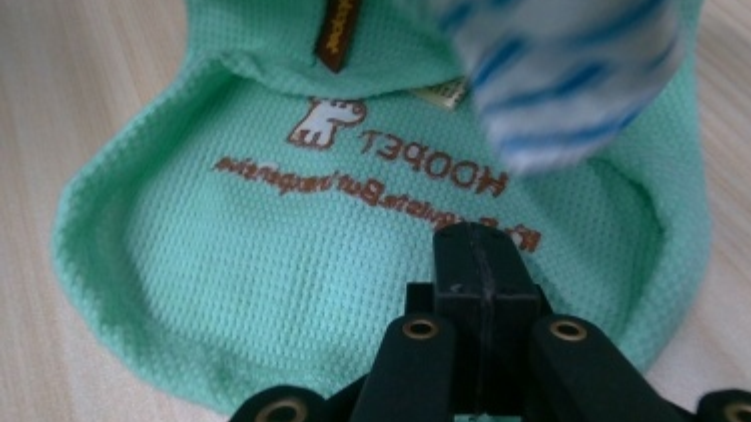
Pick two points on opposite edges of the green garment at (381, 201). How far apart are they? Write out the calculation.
Real size ≈ 18.4 cm
Opposite edges: (61, 201), (705, 201)
Size in the image = 705 − 61 = 644 px
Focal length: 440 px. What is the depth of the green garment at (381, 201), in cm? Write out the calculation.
Distance = focal length × real size / size in the image = 440 × 18.4 / 644 = 12.6 cm
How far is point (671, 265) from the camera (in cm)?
11.1
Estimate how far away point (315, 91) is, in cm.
13.9
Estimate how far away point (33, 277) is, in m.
0.13
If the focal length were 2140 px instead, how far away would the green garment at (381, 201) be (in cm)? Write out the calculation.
Distance = focal length × real size / size in the image = 2140 × 18.4 / 644 = 61.1 cm
